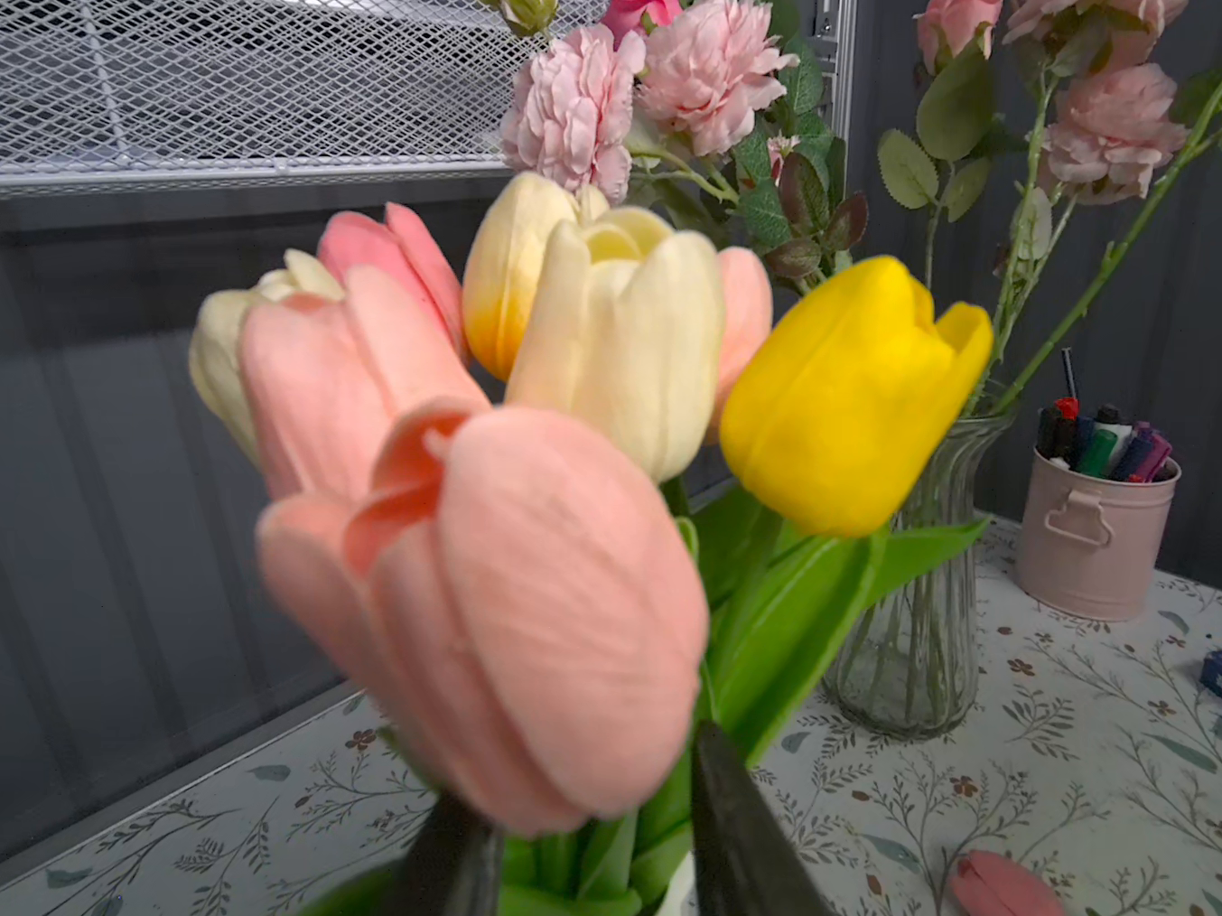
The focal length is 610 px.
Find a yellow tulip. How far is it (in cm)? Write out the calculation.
Pixel: (851, 391)
Edge pixels: (767, 339), (936, 447)
Size in the image = sqrt((936 - 767)^2 + (447 - 339)^2) = 201 px
Real size: about 3.2 cm
Depth = focal length * real size / size in the image = 610 * 3.2 / 201 = 9.7 cm
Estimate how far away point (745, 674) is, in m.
0.14
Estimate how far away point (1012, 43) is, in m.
0.34
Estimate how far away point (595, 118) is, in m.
0.24
